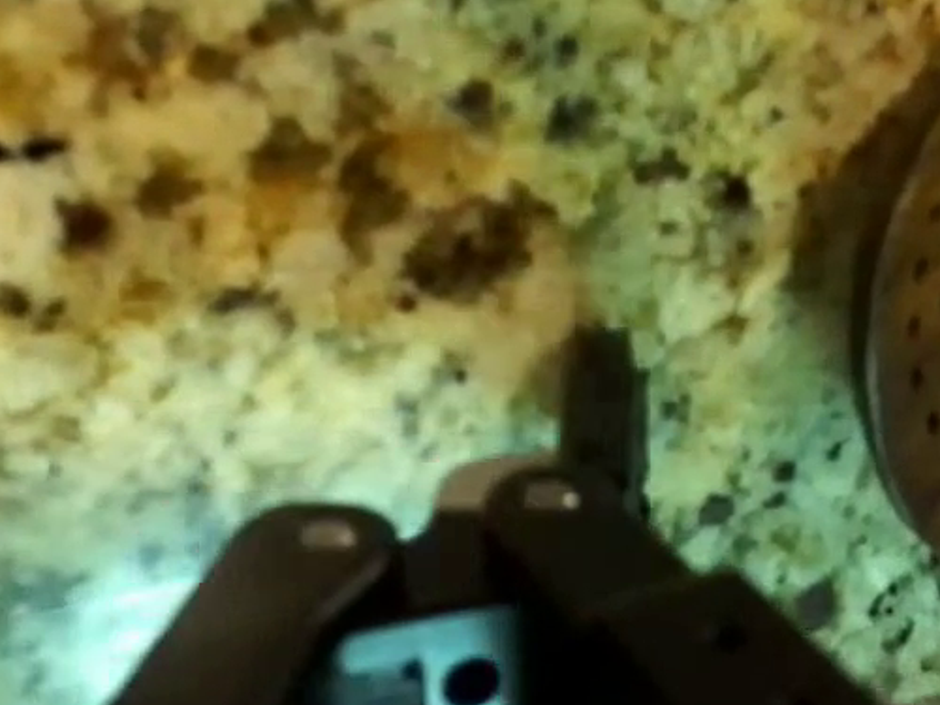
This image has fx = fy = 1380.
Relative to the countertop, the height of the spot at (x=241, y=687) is 2.4 in.
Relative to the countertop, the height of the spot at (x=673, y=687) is 3.1 in.
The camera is 5.7 in above the countertop.
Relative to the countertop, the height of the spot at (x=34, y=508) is 0.0 in.
